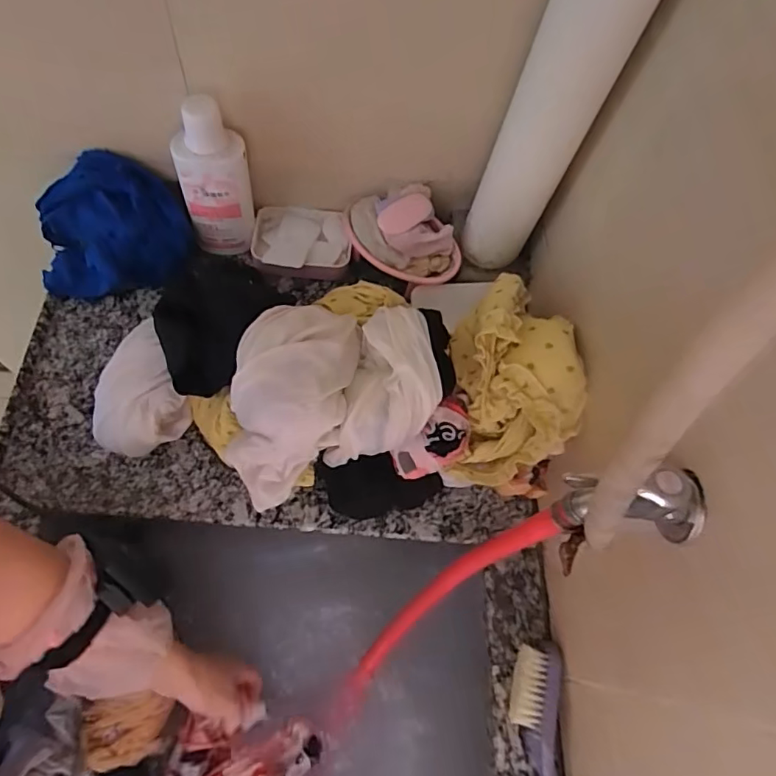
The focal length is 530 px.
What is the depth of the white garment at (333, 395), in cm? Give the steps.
Edges: (229, 397), (444, 397)
Real size ≈ 20.6 cm
Apparent size = 444 − 229 = 215 px
Depth = focal length × real size / apparent size = 530 × 20.6 / 215 = 50.8 cm
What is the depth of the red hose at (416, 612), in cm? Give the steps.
Edges: (323, 718), (549, 509)
Real size ≈ 29.2 cm
Apparent size = √((549 − 323)² + (718 − 509)²) = 308 px
Depth = focal length × real size / apparent size = 530 × 29.2 / 308 = 50.2 cm
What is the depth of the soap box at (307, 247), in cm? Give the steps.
Edges: (250, 247), (352, 247)
Real size ≈ 13.4 cm
Apparent size = 352 − 250 = 102 px
Depth = focal length × real size / apparent size = 530 × 13.4 / 102 = 69.6 cm
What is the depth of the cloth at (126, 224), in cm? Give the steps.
Edges: (40, 228), (193, 229)
Real size ≈ 18.6 cm
Apparent size = √((193 − 40)² + (229 − 228)²) = 153 px
Depth = focal length × real size / apparent size = 530 × 18.6 / 153 = 64.4 cm
